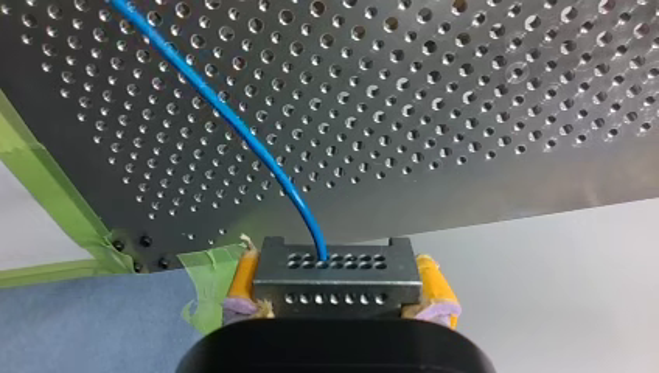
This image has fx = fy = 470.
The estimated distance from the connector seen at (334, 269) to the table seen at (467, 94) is 23 cm.
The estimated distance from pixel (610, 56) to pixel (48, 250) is 49 cm.
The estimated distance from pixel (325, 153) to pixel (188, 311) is 22 cm.
